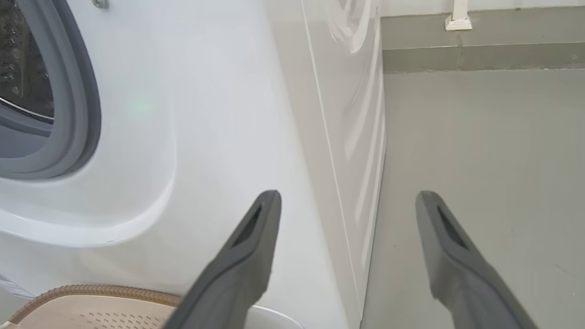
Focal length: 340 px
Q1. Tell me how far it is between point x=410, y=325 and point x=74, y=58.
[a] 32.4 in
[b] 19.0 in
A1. [b] 19.0 in

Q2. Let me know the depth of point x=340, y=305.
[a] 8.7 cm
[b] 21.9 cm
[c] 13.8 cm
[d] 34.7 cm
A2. [d] 34.7 cm

